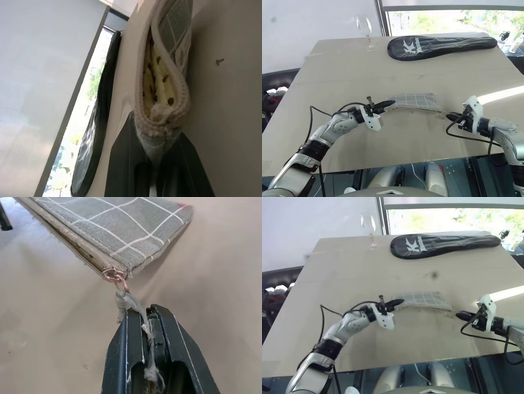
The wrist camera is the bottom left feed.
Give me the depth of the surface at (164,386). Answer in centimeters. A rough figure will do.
6 cm
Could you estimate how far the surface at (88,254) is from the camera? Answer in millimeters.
104 mm
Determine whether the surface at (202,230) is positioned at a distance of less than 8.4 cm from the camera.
no
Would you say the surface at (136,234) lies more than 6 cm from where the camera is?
yes
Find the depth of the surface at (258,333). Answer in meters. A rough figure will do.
0.10 m
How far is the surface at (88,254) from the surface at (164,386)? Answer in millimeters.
85 mm
